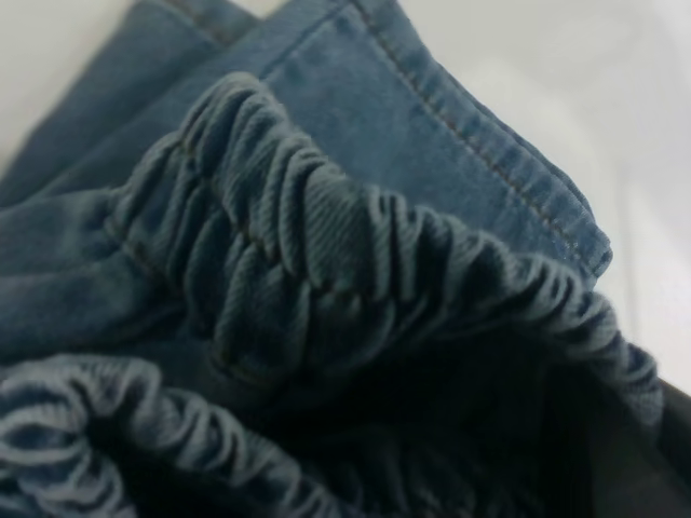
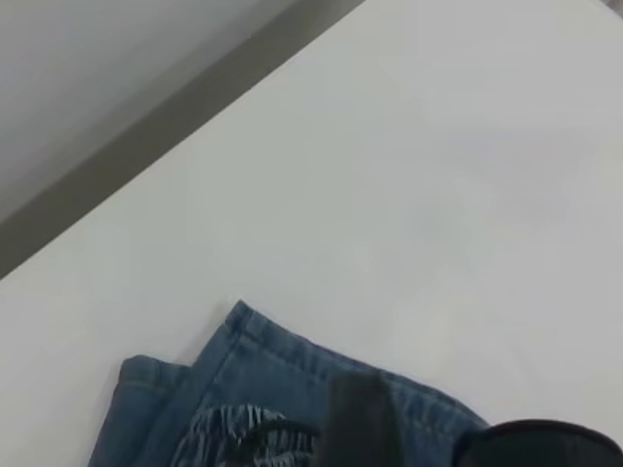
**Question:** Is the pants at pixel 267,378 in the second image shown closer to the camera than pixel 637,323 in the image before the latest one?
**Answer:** no

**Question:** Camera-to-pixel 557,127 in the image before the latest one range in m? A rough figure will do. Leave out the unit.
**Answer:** 0.28

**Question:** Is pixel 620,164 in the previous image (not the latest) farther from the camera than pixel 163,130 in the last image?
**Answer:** no

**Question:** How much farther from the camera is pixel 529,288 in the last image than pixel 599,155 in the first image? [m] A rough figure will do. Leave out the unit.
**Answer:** 0.32

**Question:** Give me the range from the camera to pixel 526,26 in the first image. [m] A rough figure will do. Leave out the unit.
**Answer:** 0.28

